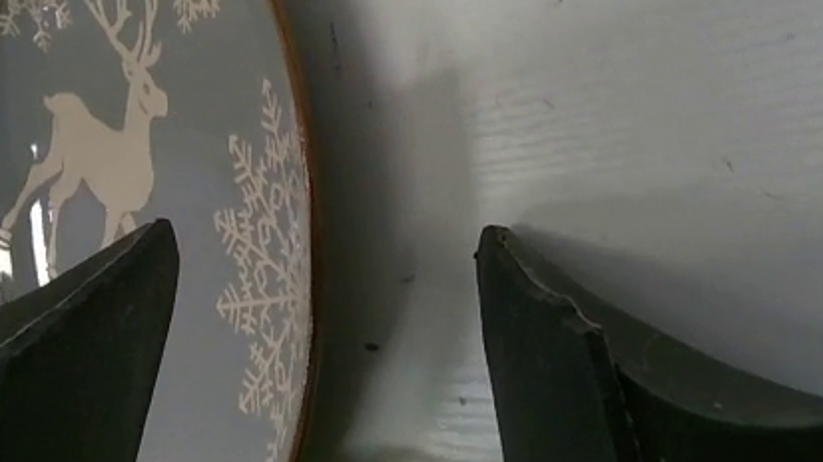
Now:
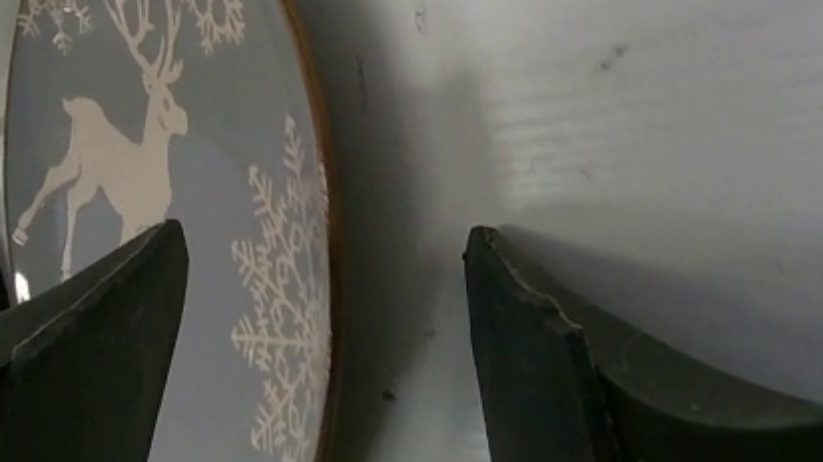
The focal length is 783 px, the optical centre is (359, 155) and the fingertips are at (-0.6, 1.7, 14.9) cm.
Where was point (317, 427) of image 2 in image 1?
[303, 377]
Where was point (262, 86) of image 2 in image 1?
[238, 56]
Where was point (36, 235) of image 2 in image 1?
[20, 234]
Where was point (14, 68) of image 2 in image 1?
out of view
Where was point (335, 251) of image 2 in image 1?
[315, 212]
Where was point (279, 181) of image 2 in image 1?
[258, 144]
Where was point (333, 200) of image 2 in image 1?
[311, 164]
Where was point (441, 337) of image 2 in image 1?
[420, 283]
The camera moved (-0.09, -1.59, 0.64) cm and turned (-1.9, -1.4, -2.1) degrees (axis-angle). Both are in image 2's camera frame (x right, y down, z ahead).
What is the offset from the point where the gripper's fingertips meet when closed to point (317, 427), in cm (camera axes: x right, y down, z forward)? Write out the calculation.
In image 1: (303, 377)
Lens distortion: small
With the camera's turn undone = (303, 377) rotated by (1.9, 1.4, 2.1) degrees = (315, 347)
Shift in y = 347 - 427 = -80 px
Pixels from centre = 347 - 155 = 192 px
Depth = (focal length · move down - pixels from centre · move ahead) / shift = (783 · (-1.59) - 192 · 0.64) / (-80) = (-1244.97 - 122.88) / (-80) = -1367.85 / (-80) = 17.1 cm
Right of the camera = (x - centre x) · depth / focal length = (317 - 359) · 17.1 / 783 = -0.9 cm
Down from the camera = (y - centre y) · depth / focal length = (427 - 155) · 17.1 / 783 = 5.9 cm
Offset = (right, down, depth) - fingertips = (-0.9, 5.9, 17.1) - (-0.6, 1.7, 14.9) = (-0.3, 4.2, 2.2) cm
If I closed now, would that point be between the fingertips? no
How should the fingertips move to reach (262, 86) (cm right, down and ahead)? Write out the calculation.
In image 1: (238, 56)
Lens distortion: small
With the camera's turn undone = (238, 56) rotated by (1.9, 1.4, 2.1) degrees = (261, 26)
Shift in y = 26 - 86 = -60 px
Pixels from centre = 26 - 155 = -129 px
Depth = (focal length · move down - pixels from centre · move ahead) / shift = (783 · (-1.59) - (-129) · 0.64) / (-60) = (-1244.97 - (-82.56)) / (-60) = -1162.41 / (-60) = 19.4 cm
Right of the camera = (x - centre x) · depth / focal length = (262 - 359) · 19.4 / 783 = -2.4 cm
Down from the camera = (y - centre y) · depth / focal length = (86 - 155) · 19.4 / 783 = -1.7 cm
Offset = (right, down, depth) - fingertips = (-2.4, -1.7, 19.4) - (-0.6, 1.7, 14.9) = (-1.8, -3.4, 4.5) cm
If I closed now, would that point be between the fingertips? no
